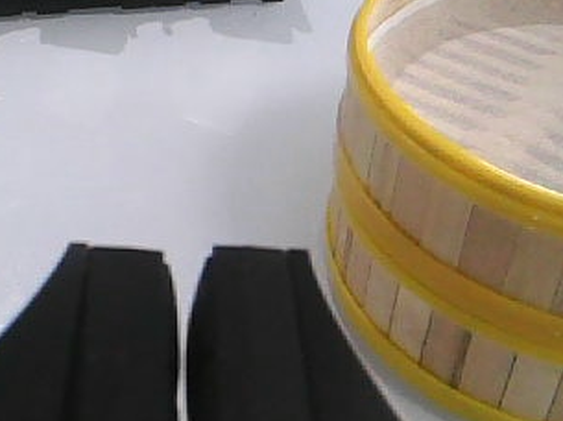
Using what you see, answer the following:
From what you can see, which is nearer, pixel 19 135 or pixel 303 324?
pixel 303 324

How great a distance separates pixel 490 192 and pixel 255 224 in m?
0.18

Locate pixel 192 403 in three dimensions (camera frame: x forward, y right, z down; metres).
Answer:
(0.091, -0.009, 0.019)

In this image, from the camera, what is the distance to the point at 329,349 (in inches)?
3.83

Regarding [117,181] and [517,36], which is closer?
[517,36]

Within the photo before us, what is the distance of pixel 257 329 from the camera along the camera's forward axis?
98 mm

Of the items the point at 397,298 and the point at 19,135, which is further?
the point at 19,135

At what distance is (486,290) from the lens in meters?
0.36

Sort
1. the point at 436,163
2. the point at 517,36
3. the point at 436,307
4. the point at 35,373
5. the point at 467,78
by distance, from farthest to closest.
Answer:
the point at 517,36
the point at 467,78
the point at 436,307
the point at 436,163
the point at 35,373

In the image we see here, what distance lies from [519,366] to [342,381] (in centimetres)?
30.0

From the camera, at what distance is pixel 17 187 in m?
0.50

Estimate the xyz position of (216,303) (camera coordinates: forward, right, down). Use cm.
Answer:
(10.2, -0.7, 1.0)

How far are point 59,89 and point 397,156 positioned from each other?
0.913 ft

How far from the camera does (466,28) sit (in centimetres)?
46.8

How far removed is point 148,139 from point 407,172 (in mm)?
215

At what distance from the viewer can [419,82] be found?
17.03 inches

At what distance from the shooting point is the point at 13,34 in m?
0.61

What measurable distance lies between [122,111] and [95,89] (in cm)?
3.1

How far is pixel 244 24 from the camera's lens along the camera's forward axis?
0.63 meters

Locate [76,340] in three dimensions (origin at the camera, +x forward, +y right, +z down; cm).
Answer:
(9.3, -2.1, 1.3)

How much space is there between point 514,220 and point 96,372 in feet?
0.88

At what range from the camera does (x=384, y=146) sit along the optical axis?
373mm

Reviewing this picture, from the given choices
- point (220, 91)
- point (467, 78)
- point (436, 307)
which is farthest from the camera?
point (220, 91)
